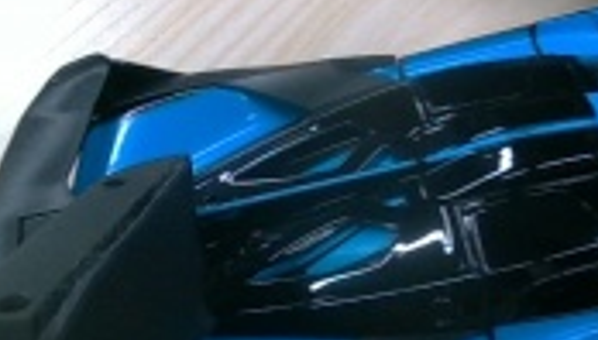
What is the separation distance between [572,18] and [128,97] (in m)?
0.08

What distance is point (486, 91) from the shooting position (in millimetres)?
103

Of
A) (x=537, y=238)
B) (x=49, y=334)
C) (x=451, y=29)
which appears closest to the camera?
(x=49, y=334)

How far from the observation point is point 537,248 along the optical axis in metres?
0.09

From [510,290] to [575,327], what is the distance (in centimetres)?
1.5

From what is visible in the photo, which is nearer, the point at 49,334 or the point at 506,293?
the point at 49,334

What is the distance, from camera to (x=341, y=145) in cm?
10.1

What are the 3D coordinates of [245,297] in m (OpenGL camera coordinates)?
(-0.006, -0.016, -0.094)

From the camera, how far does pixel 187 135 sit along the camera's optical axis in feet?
0.35

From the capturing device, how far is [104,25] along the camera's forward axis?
17.9 cm

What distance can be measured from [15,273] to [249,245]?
3.1cm

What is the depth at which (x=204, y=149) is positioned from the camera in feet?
0.35

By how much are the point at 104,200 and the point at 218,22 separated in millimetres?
99

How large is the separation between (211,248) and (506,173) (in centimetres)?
3.9

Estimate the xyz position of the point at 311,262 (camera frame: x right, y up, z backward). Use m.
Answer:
(0.002, -0.012, -0.094)

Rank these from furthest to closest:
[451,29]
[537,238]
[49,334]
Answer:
[451,29], [537,238], [49,334]

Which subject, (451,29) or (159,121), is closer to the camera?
(159,121)

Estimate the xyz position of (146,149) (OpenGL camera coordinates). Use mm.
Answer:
(-20, 3, -106)

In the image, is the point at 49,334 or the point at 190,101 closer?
the point at 49,334

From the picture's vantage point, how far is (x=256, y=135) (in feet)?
0.34

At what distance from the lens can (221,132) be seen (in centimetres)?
10.6

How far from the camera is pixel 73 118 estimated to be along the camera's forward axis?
0.11m
